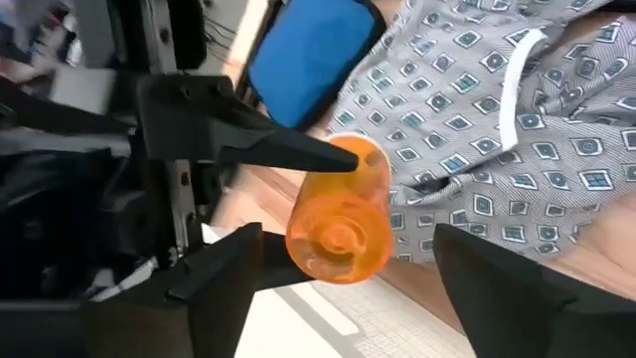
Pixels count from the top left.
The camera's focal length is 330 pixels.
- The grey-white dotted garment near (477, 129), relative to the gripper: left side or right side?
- Right.
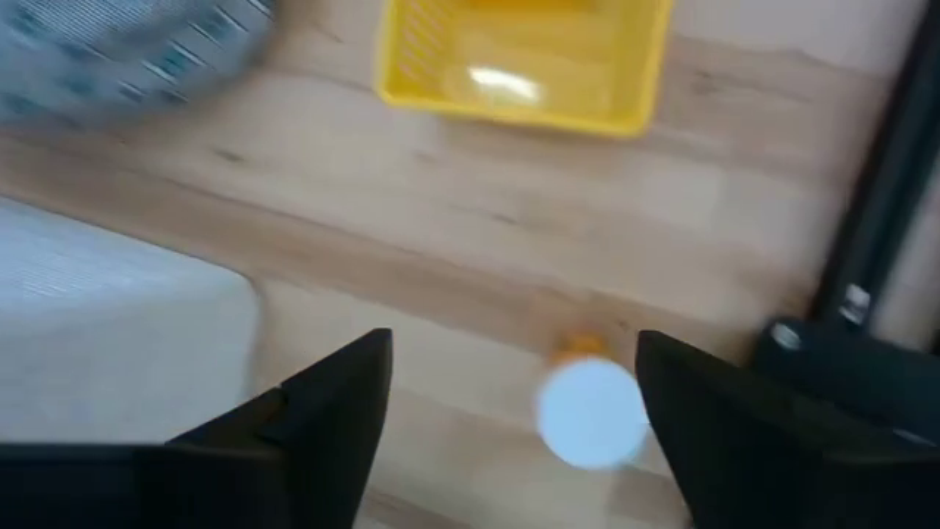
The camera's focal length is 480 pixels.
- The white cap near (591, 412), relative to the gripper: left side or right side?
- Right.
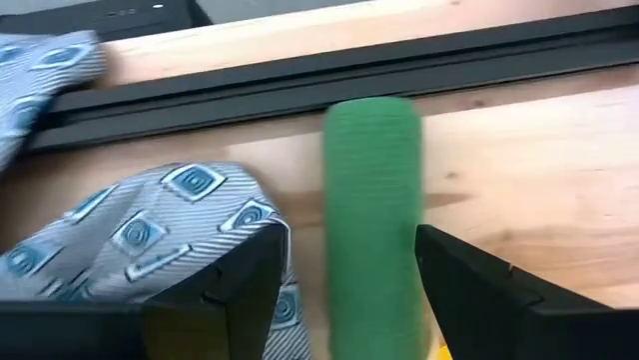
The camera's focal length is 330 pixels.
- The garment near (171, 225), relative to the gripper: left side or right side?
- Left.
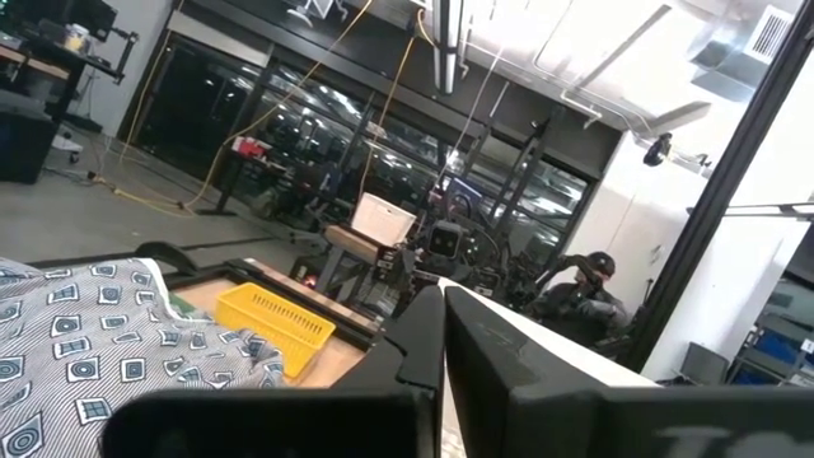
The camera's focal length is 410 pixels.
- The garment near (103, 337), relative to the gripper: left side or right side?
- Left.
